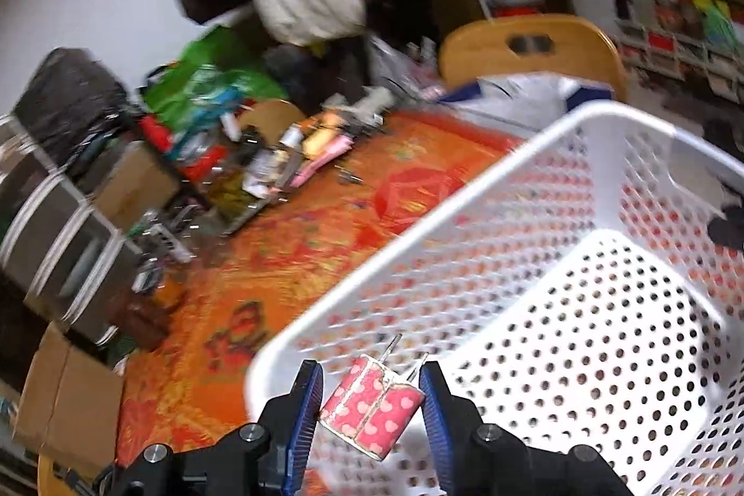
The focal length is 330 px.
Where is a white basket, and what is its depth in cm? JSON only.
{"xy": [582, 125], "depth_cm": 21.8}
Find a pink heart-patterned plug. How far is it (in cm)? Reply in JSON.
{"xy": [372, 411], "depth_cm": 10.9}
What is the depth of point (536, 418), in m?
0.228
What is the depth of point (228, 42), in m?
0.996
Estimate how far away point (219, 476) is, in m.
0.060
